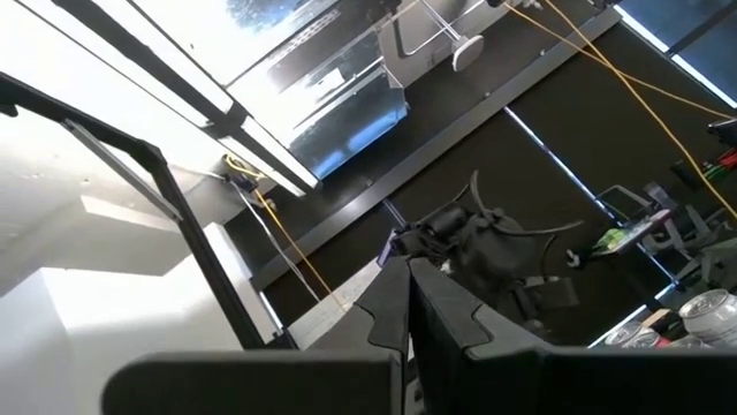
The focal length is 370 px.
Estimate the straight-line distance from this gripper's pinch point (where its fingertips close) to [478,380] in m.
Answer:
0.06

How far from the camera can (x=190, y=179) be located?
10.598 feet

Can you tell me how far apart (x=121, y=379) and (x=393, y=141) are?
3.70 meters

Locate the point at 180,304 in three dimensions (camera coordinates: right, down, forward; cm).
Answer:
(-192.3, 95.6, 364.0)

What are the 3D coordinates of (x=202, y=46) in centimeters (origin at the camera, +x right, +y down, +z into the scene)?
(-92.5, -85.3, 196.7)

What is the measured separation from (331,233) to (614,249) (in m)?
2.33

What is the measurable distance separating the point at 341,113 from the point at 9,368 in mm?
2946

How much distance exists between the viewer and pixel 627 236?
2.33m

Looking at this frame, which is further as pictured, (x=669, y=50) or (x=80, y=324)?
(x=669, y=50)

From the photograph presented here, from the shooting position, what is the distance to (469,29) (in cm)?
363.8

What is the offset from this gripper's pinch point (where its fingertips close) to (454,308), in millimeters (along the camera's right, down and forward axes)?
(5, 1, -36)

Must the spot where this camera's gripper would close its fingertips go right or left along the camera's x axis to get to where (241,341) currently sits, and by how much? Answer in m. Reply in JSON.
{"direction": "left", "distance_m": 0.312}

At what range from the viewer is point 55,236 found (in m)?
2.79

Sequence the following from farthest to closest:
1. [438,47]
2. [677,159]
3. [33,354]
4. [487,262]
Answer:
[438,47] → [677,159] → [33,354] → [487,262]

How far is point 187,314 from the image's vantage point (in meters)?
3.60

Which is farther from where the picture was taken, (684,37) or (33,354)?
(684,37)

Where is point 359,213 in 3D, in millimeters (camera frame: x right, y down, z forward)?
(-155, 61, 3597)

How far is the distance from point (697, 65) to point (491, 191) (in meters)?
2.14

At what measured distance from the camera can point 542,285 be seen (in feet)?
1.50

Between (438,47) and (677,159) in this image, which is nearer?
(677,159)

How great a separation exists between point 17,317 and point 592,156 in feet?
15.32

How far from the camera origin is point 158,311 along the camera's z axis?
3378mm

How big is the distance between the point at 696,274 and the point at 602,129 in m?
1.46

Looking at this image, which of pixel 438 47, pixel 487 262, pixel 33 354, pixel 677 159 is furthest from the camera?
pixel 438 47

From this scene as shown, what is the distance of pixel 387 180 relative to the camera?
3.60 meters

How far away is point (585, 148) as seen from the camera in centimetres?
324.9

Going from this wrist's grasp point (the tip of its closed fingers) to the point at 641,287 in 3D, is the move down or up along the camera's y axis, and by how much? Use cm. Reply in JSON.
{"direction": "down", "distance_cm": 55.7}
